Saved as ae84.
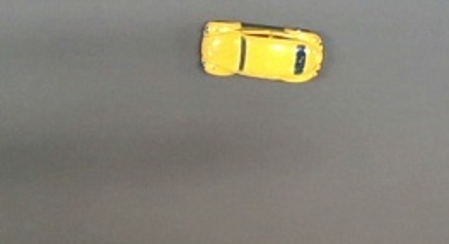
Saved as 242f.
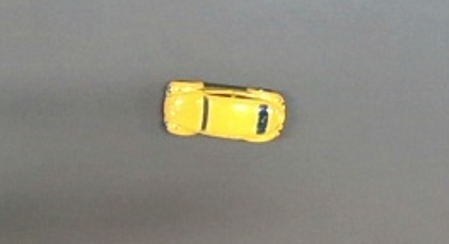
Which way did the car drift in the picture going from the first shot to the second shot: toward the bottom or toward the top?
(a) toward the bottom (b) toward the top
(a)
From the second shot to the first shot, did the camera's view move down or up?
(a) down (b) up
(a)
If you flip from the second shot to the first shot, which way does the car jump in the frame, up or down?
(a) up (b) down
(a)
